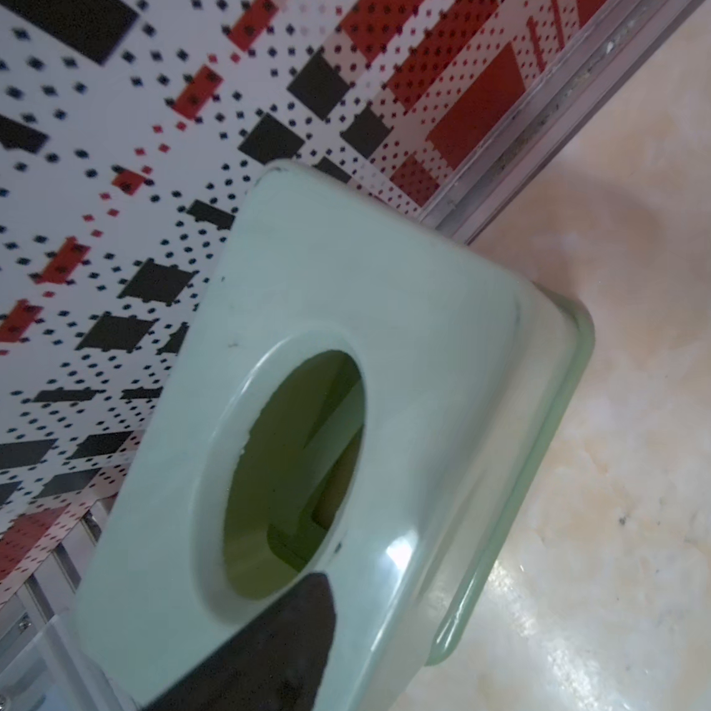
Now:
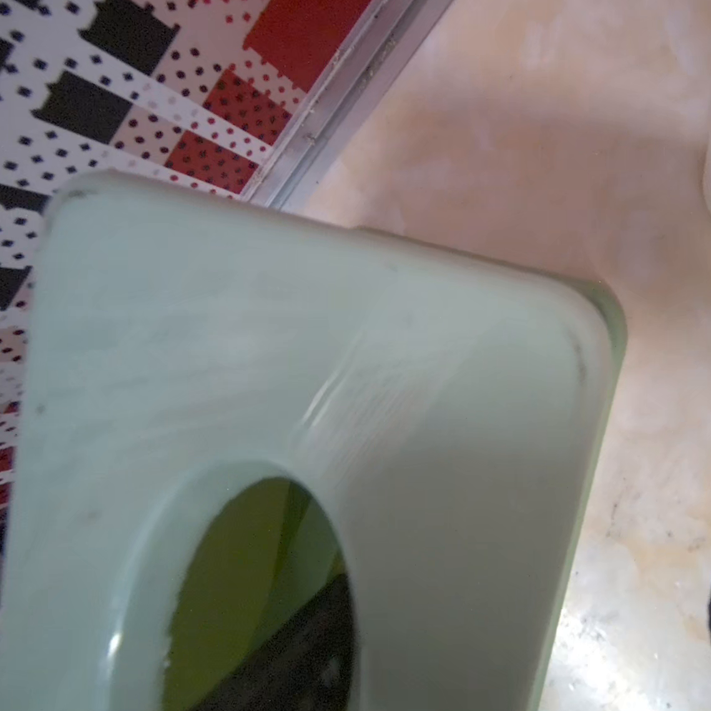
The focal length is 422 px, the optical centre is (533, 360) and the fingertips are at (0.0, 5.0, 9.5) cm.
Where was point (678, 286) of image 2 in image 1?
out of view
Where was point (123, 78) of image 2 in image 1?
[353, 161]
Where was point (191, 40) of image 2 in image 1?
[396, 136]
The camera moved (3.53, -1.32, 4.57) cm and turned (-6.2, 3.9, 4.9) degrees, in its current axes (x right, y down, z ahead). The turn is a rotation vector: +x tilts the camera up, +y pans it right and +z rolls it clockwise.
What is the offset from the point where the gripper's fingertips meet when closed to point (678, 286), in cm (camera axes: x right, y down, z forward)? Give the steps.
In image 1: out of view, so can't triangulate
Depth by eye ≈ 16.1 cm
Right of the camera ≈ 5.5 cm
Down from the camera ≈ -2.6 cm
From the fingertips = (right, down, depth) − fingertips = (5.5, -2.6, 16.1) − (0.0, 5.0, 9.5) = (5.5, -7.6, 6.6) cm
Would closing now pinch that exact spot? no
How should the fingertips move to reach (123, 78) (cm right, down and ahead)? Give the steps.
In image 1: (353, 161)
Lens distortion: small
Corrected for the turn = (353, 161) rotated by (6.2, -3.9, -4.9) degrees = (286, 113)
Shift in x = 286 − 123 = 163 px
Pixels from centre = 286 − 533 = -247 px
Depth = (focal length × move right − pixels from centre × move ahead) / shift = (422 × 3.53 − (-247) × 4.57) / 163 = (1489.66 − (-1128.79)) / 163 = 2618.45 / 163 = 16.1 cm
Right of the camera ≈ -15.7 cm
Down from the camera ≈ -10.1 cm
From the fingertips = (right, down, depth) − fingertips = (-15.7, -10.1, 16.1) − (0.0, 5.0, 9.5) = (-15.7, -15.1, 6.6) cm
Would closing now pinch that exact spot? no
